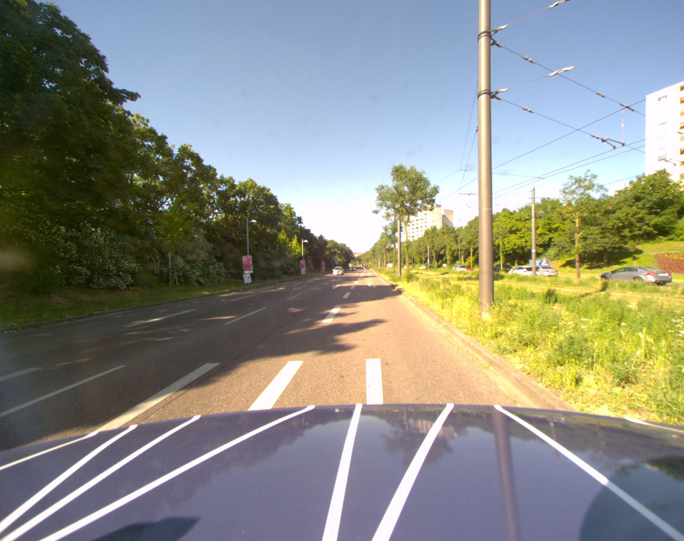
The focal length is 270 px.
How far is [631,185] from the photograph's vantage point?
114 ft

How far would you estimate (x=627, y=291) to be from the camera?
12524 millimetres

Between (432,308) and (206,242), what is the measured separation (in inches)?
922

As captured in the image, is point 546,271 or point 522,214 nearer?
point 546,271

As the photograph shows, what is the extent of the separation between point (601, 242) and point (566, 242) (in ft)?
14.2

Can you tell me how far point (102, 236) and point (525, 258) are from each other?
59388mm

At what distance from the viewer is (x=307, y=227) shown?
200 ft

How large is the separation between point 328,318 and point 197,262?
1989cm

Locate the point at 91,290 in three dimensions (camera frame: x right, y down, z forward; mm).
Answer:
(-12947, 1061, 15033)

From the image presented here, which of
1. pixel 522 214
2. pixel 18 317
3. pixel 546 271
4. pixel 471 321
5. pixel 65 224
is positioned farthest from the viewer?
pixel 522 214

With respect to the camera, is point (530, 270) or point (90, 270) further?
point (530, 270)

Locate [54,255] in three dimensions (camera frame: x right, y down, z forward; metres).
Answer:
(-13.87, -0.75, 14.14)

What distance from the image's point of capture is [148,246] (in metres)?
20.8

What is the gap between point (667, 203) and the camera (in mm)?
31483

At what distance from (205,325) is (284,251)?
107ft

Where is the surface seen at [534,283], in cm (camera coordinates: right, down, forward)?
(1338, 91, 1778)

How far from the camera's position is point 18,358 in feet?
20.5

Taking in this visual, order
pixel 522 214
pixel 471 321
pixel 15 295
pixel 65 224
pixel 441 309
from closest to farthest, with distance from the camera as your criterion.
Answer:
1. pixel 471 321
2. pixel 441 309
3. pixel 15 295
4. pixel 65 224
5. pixel 522 214

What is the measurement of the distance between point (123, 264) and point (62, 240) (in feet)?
9.14

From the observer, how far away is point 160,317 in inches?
417

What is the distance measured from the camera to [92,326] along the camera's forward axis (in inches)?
374

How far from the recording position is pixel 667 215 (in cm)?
3197

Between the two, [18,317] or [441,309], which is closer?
[441,309]
